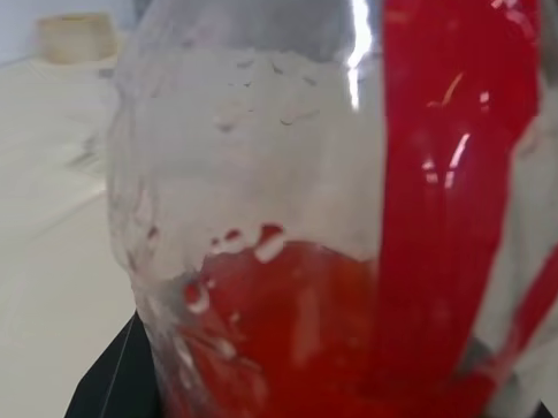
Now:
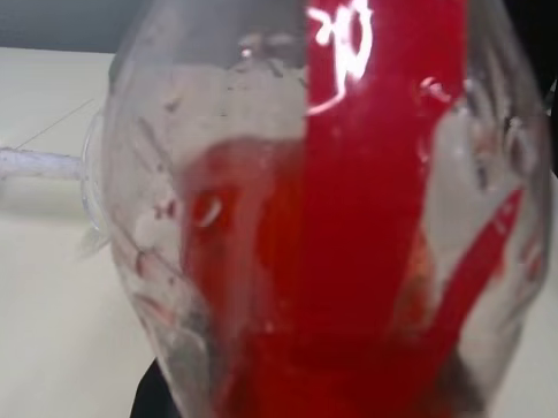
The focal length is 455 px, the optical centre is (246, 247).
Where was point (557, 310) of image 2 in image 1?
out of view
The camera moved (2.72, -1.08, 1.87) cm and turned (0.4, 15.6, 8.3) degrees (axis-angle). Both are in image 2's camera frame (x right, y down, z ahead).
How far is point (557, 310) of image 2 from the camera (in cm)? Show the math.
Same point in image 1: out of view, so can't triangulate
Estimated depth ≈ 22.5 cm
